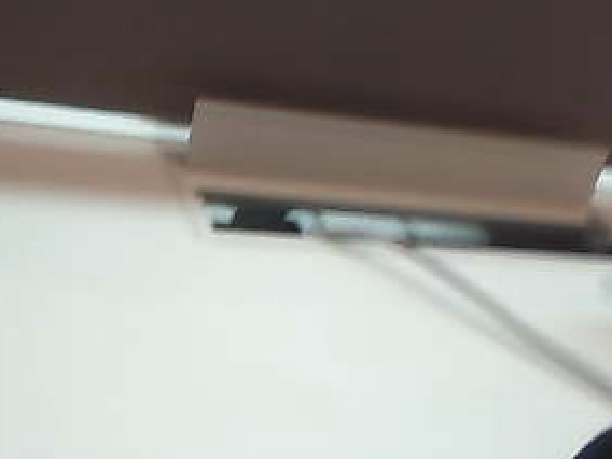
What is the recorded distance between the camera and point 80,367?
1.604ft

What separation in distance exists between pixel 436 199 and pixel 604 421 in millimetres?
279

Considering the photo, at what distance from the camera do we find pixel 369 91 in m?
0.784

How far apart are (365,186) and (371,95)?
2.80 inches

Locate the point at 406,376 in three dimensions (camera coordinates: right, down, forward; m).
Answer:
(0.058, 0.085, 0.565)

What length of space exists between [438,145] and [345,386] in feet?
1.020

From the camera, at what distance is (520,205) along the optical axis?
0.843m

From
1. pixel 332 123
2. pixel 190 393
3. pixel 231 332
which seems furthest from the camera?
pixel 332 123

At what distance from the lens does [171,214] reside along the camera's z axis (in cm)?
66.4

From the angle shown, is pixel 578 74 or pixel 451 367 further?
pixel 578 74

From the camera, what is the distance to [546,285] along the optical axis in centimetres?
72.1

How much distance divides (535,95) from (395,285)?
0.260m

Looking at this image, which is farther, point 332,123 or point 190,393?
point 332,123

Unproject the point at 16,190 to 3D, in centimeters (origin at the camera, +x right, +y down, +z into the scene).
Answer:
(-19.0, -2.6, 63.5)

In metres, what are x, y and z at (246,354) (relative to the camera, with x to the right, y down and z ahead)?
(-0.033, 0.070, 0.539)

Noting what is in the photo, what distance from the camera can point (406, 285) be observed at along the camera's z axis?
2.180 feet

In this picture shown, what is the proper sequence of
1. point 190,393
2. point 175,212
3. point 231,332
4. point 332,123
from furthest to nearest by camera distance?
point 332,123 > point 175,212 > point 231,332 > point 190,393

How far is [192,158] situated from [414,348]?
0.239m

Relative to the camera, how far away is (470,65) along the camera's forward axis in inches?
31.36

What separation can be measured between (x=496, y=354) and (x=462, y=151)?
0.776ft

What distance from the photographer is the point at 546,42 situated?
804 mm

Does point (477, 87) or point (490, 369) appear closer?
point (490, 369)

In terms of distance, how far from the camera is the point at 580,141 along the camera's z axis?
0.873 m
